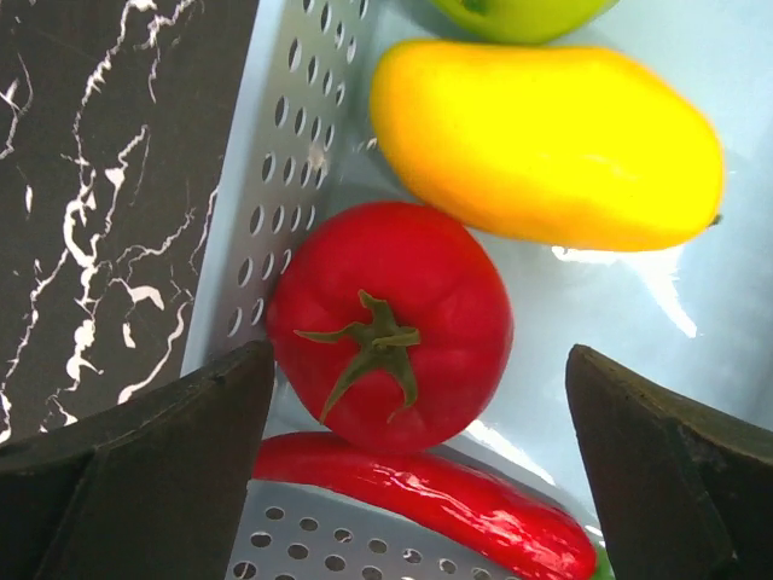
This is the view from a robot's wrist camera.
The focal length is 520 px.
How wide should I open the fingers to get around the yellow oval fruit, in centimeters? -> 6cm
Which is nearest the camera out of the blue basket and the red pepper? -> the blue basket
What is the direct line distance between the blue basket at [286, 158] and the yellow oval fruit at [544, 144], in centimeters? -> 8cm
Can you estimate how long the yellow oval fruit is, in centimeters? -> 11cm
